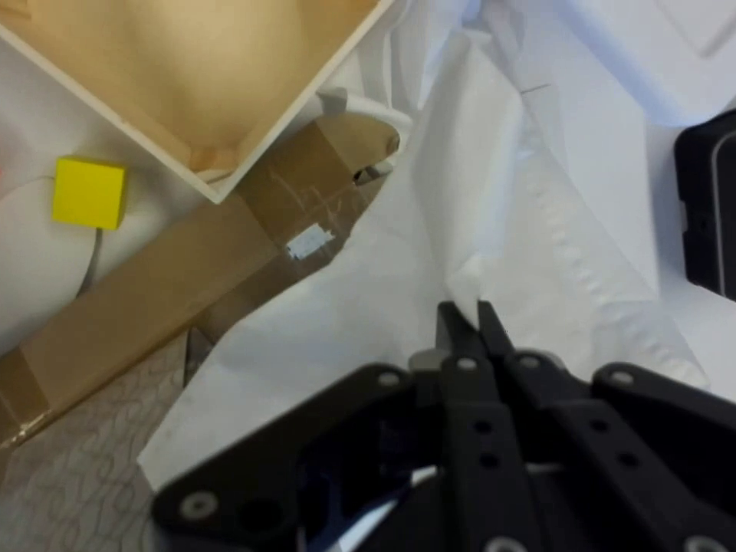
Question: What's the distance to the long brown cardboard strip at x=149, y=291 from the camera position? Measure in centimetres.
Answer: Its depth is about 28.5 centimetres.

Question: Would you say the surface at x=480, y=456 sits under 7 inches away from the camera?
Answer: yes

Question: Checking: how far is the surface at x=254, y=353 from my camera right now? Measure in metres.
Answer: It's about 0.188 metres away.

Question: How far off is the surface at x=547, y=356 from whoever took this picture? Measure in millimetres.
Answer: 133 millimetres, roughly.

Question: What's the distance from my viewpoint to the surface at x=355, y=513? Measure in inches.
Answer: Roughly 4.4 inches.

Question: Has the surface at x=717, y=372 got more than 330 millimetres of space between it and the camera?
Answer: yes

